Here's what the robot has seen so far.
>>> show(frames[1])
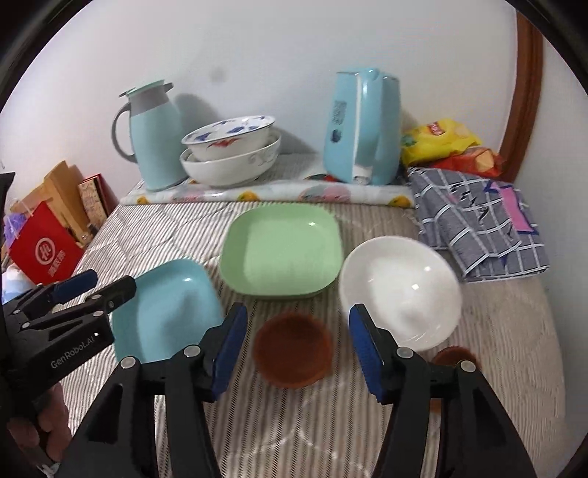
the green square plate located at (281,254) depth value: 29.4cm
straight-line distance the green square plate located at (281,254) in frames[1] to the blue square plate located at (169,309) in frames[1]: 16.0cm
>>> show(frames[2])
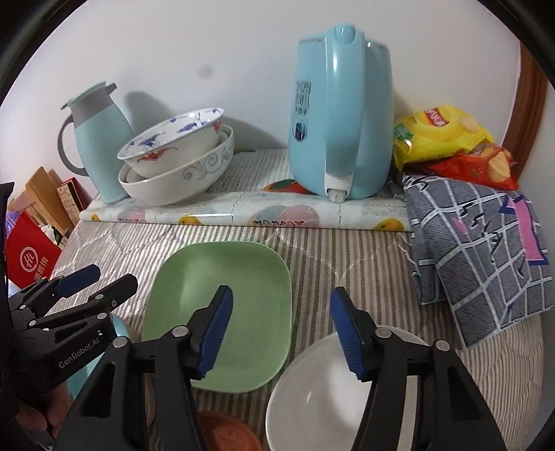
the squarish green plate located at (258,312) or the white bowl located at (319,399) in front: the white bowl
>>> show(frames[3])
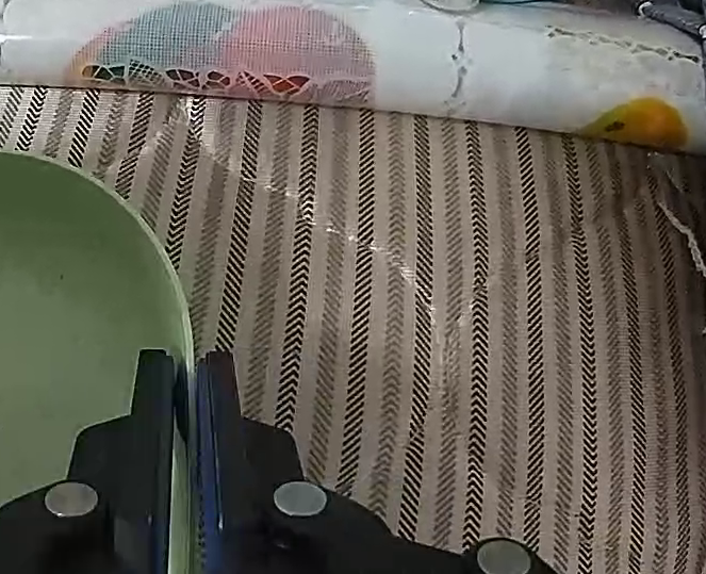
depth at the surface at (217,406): 10.1cm
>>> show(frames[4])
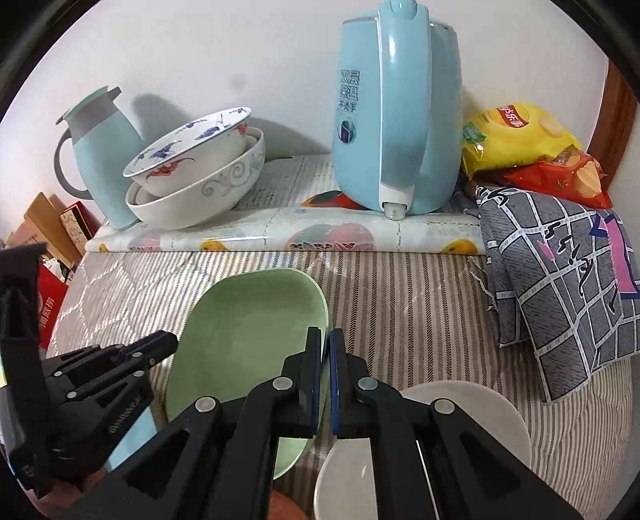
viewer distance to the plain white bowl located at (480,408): 10.2cm
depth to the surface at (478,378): 15.4cm
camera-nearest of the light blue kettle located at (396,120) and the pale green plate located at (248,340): the light blue kettle
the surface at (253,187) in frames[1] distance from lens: 36.0cm
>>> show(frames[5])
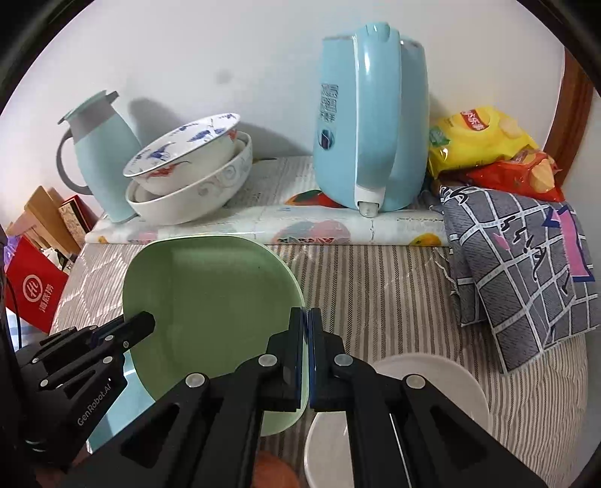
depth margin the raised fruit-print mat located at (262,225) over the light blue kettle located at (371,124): 11.3cm
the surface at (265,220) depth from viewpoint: 24.9cm
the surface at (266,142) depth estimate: 35.8cm
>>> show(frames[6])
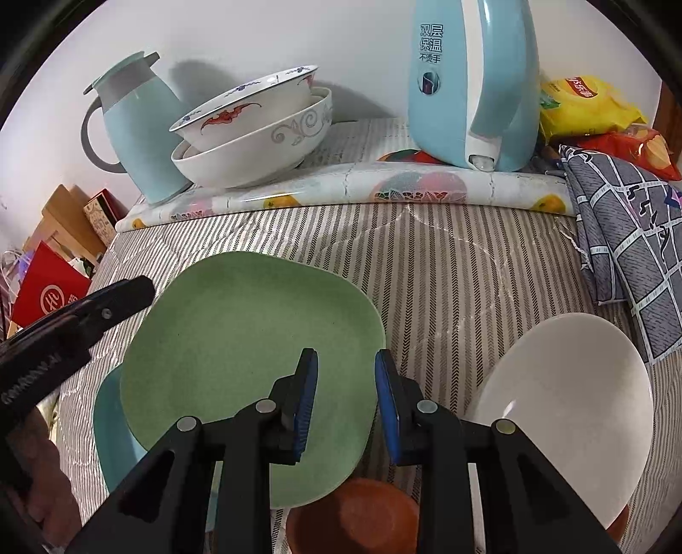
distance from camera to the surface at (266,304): 17.4cm
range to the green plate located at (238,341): 16.8cm
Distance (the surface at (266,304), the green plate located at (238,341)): 3.3cm
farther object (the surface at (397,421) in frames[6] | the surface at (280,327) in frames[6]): the surface at (280,327) in frames[6]
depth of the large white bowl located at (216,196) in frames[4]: 22.1cm
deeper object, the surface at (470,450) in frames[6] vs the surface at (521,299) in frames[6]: the surface at (521,299) in frames[6]
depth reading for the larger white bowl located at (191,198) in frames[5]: 22.6cm
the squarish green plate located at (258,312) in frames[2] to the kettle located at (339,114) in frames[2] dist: 18.7cm
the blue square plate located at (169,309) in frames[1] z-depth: 23.3cm
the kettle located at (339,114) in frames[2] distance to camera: 13.7cm
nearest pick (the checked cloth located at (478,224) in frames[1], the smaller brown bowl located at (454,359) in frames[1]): the smaller brown bowl
